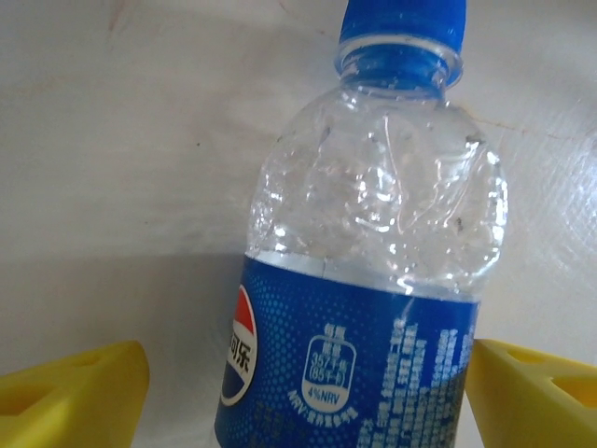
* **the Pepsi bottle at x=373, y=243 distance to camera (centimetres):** 6.6
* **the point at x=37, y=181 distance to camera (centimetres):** 9.7
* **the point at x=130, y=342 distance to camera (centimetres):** 8.8
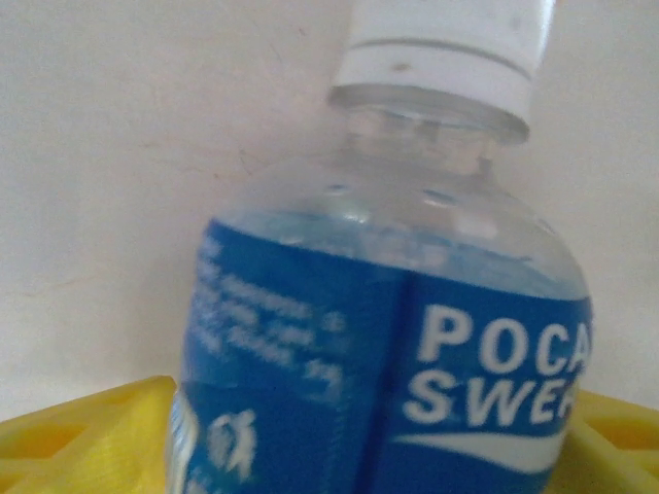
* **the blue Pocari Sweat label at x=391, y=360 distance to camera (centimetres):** 5.6
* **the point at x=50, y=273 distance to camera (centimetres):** 9.8
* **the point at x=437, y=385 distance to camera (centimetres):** 5.6
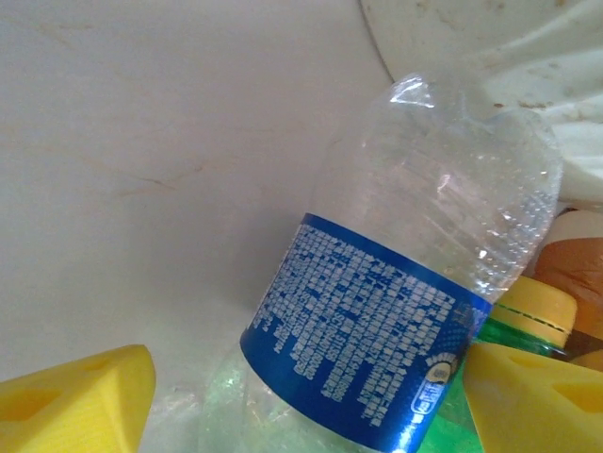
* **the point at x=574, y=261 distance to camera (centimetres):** 12.7
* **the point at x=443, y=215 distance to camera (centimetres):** 8.5
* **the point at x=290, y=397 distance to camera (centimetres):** 8.4
